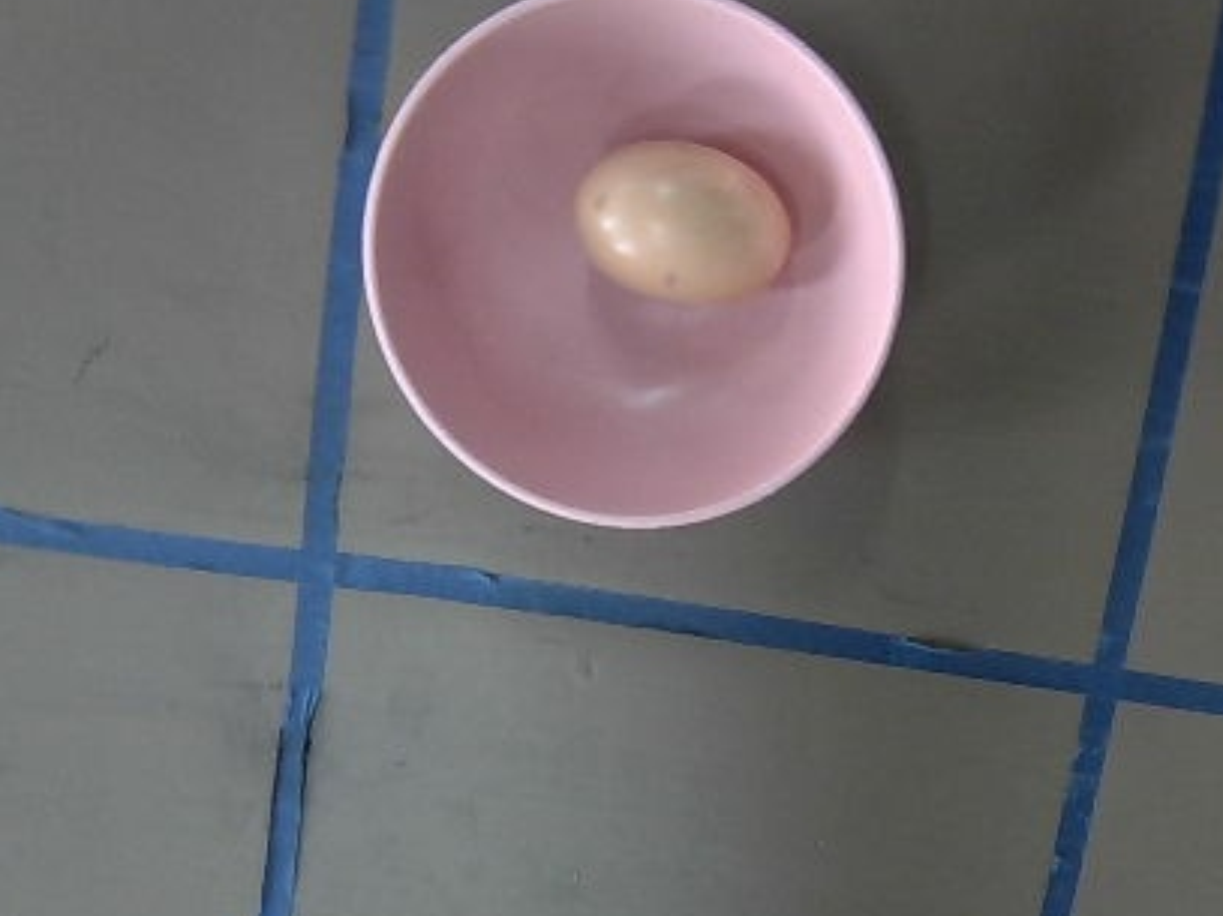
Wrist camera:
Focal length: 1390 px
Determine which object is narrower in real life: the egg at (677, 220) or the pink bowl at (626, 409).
egg

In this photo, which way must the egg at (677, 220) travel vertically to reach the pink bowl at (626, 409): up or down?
down

